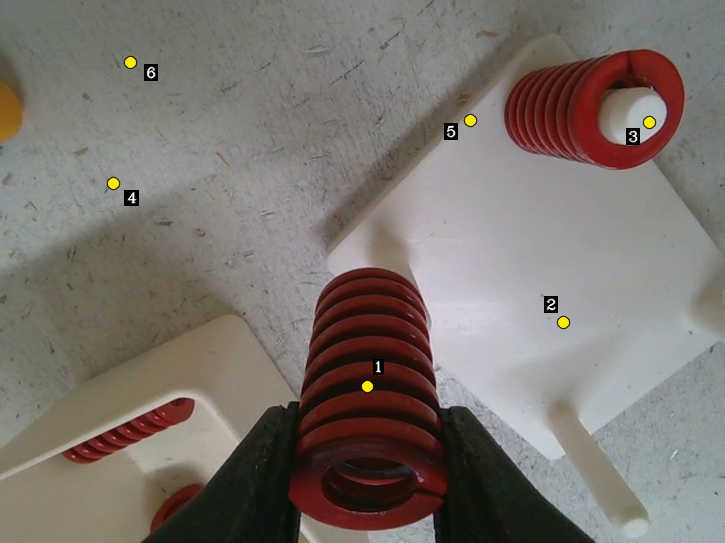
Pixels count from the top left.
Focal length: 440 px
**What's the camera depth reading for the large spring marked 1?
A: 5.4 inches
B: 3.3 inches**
B: 3.3 inches

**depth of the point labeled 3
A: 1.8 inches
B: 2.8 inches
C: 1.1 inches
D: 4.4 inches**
D: 4.4 inches

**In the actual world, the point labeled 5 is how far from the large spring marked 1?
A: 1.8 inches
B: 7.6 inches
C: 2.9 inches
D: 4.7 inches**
D: 4.7 inches

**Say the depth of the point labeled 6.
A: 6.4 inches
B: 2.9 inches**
A: 6.4 inches

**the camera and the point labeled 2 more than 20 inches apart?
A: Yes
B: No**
B: No

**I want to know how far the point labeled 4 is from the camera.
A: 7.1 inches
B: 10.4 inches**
A: 7.1 inches

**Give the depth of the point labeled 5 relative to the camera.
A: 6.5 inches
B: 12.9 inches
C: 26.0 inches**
A: 6.5 inches

